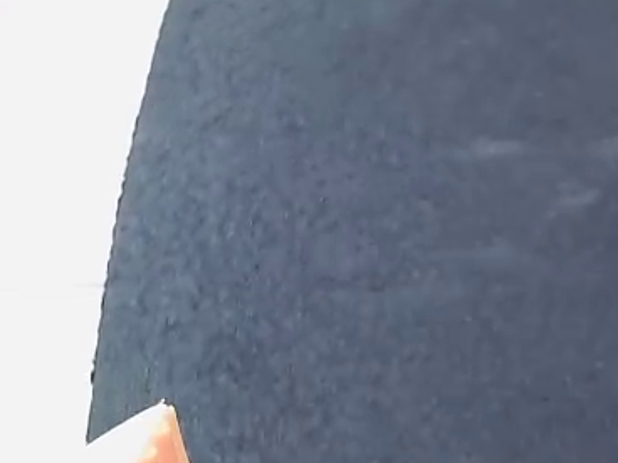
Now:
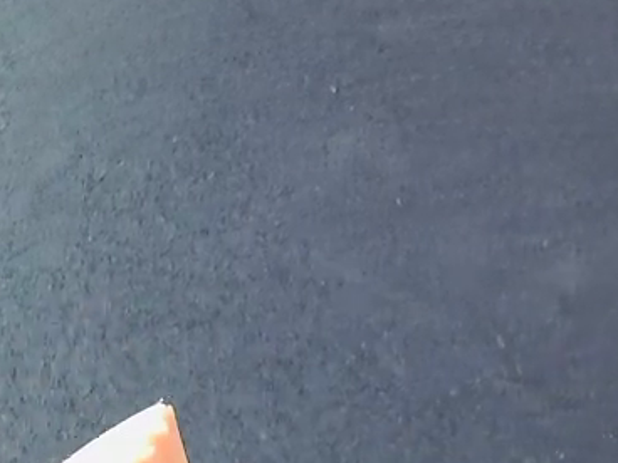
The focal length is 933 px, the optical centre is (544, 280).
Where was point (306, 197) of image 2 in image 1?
out of view
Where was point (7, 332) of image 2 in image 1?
[502, 11]
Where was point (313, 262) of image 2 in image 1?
out of view
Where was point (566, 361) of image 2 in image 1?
out of view
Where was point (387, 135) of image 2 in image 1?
out of view
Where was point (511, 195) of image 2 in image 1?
out of view
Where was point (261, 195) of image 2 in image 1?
out of view
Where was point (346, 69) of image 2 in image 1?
out of view
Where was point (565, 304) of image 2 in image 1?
out of view
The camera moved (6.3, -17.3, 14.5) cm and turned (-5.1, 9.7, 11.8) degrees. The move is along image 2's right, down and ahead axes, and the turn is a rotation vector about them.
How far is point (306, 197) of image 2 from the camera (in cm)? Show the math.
Match in image 1: out of view, so can't triangulate
Depth ≈ 29.3 cm
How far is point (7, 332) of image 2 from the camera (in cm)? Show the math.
Match in image 1: (502, 11)
Lens distortion: too large to triangulate
Depth ≈ 27.0 cm
